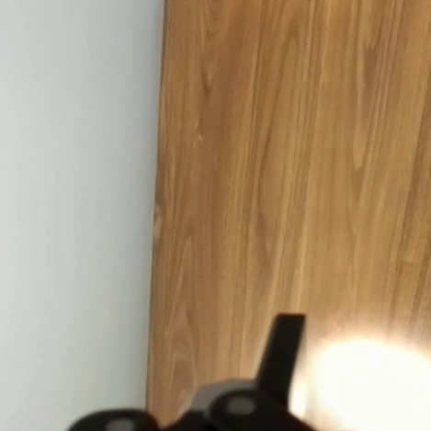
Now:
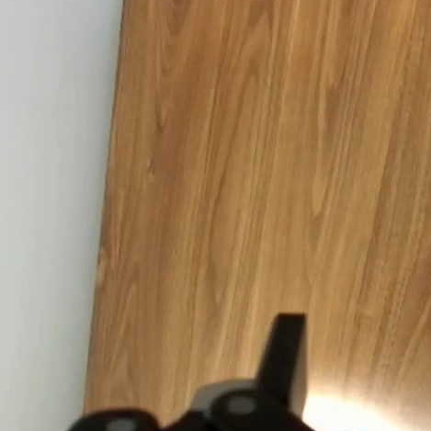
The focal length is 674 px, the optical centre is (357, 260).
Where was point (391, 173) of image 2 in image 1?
[428, 127]
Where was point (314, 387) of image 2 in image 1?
[360, 330]
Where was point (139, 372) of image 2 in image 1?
[198, 320]
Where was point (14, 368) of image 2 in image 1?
[84, 319]
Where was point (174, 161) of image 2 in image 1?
[221, 121]
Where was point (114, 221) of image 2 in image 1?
[167, 180]
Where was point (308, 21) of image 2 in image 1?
out of view
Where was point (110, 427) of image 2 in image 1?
on the gripper
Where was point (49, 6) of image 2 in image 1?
out of view
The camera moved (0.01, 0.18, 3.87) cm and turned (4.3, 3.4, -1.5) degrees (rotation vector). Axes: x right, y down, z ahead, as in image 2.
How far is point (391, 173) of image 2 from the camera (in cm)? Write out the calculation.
Match in image 1: (428, 127)
Lens distortion: small
Without the rotation = (428, 127) rotated by (-4.3, -3.4, 1.5) degrees = (390, 181)
Shift in y = 181 − 173 = 8 px, too small to triangulate
Depth by eye ≈ 50.7 cm
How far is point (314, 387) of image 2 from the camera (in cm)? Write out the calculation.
Match in image 1: (360, 330)
Lens distortion: small
Without the rotation = (360, 330) rotated by (-4.3, -3.4, 1.5) degrees = (317, 381)
Shift in y = 381 − 387 = -6 px, too small to triangulate
Depth by eye ≈ 57.4 cm
